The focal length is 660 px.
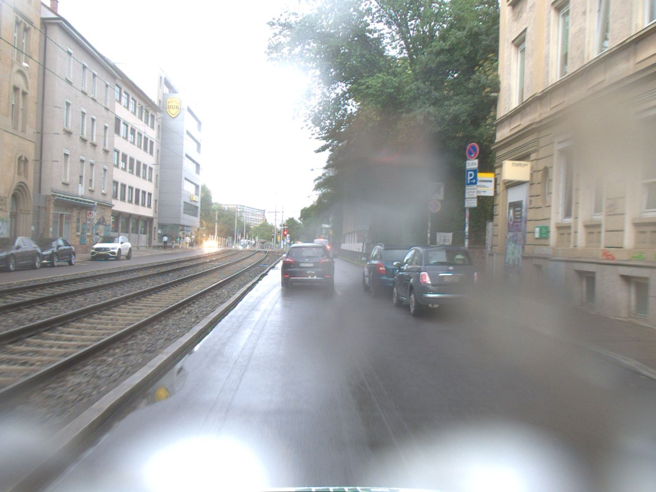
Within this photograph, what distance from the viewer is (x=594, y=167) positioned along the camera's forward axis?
49.9ft

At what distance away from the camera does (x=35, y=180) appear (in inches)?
1683

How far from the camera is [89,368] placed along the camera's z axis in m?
7.77

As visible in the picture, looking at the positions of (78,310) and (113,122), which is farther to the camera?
(113,122)

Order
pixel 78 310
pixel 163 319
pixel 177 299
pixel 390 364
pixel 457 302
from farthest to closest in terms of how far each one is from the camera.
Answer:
pixel 177 299 > pixel 457 302 > pixel 78 310 > pixel 163 319 > pixel 390 364

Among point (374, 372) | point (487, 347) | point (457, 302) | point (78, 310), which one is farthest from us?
point (457, 302)

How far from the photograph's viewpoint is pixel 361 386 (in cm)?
718

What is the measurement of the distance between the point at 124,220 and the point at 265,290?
5441cm

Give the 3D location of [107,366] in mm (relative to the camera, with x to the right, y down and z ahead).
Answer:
(-2674, 1391, 7971)

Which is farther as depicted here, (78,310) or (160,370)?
(78,310)

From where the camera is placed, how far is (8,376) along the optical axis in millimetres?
7549

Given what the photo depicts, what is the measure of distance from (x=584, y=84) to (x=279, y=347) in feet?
33.2

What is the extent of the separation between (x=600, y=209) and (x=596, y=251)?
41.6 inches

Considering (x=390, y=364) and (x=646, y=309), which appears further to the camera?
(x=646, y=309)

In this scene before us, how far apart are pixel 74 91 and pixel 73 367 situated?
142 feet

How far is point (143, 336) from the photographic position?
10.3 m

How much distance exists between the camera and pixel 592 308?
47.6 ft

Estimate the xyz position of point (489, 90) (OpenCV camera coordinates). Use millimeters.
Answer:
(5289, -4855, 21782)

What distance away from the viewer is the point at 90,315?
42.1 feet

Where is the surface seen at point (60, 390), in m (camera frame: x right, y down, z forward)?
(-2.72, 1.40, 6.67)

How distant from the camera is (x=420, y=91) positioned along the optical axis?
23.3m

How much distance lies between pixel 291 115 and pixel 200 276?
894 centimetres

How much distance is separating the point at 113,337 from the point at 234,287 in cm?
1100
